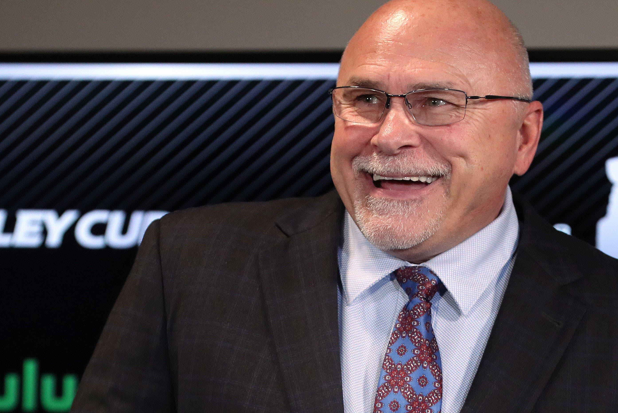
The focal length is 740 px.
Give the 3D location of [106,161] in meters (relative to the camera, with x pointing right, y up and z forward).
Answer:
(-0.65, 0.15, 2.37)

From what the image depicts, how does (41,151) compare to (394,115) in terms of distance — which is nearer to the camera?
(394,115)

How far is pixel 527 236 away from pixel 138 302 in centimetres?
86

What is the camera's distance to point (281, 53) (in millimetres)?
2355

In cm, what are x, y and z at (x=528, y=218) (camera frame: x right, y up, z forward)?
(50, -3, 169)

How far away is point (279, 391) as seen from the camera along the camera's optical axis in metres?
1.43

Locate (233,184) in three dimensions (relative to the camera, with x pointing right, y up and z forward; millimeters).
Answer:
(-245, 70, 2378)

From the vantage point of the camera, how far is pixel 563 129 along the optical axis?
7.53ft

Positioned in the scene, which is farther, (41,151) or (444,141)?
(41,151)

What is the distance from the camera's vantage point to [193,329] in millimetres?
1510

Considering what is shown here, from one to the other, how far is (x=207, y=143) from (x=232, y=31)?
0.44m

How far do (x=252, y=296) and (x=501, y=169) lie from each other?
1.94 ft

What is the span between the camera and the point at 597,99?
2.29 metres

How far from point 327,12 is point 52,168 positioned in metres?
1.05

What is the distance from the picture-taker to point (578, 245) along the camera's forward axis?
5.58ft

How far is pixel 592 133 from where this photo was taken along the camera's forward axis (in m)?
2.29

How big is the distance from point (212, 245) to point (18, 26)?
1.42 meters

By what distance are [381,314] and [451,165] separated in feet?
1.10

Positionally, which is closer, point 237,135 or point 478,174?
point 478,174

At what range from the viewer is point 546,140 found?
230cm

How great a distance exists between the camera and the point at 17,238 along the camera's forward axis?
2.36m
